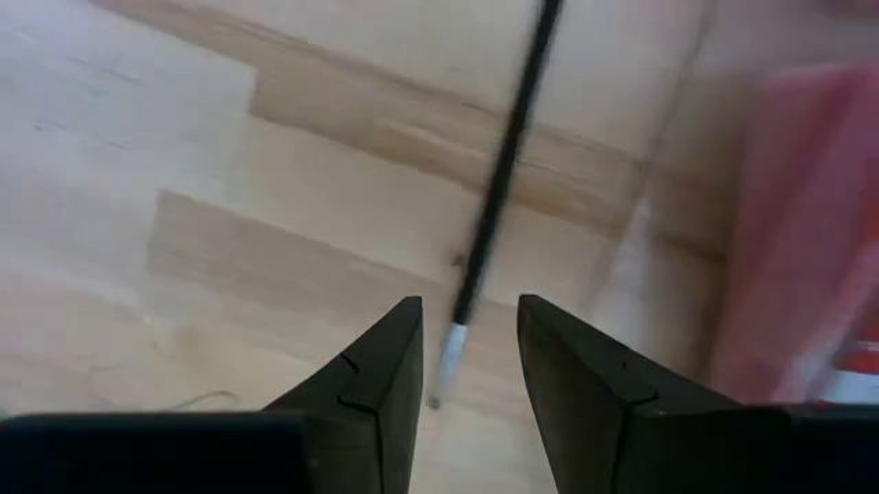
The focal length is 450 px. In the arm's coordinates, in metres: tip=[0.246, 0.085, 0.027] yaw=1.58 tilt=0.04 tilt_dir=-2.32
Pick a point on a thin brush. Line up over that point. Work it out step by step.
Thin brush: pixel (497, 185)
Going straight down, the gripper lands at: (473, 262)
Error right in the image ≈ 0.007 m
Error up in the image ≈ 0.025 m
Image right, in the arm's axes = (cos(yaw), sin(yaw)) = (cos(1.58), sin(1.58)) = (-0.009, 1.000)
Image up, in the arm's axes = (-sin(yaw), cos(yaw)) = (-1.000, -0.009)
Move = error right · image right + error up · image up = 0.007 · (-0.009, 1.000) + 0.025 · (-1.000, -0.009) = (-0.025, 0.007) m
Goal = tip + move = (0.246, 0.085) + (-0.025, 0.007) = (0.221, 0.092) m
Length of the move = √((-0.025)² + 0.007²) = 0.026 m
Lined up before moving (within 0.02 m)? 0.026 ≥ 0.02, so no
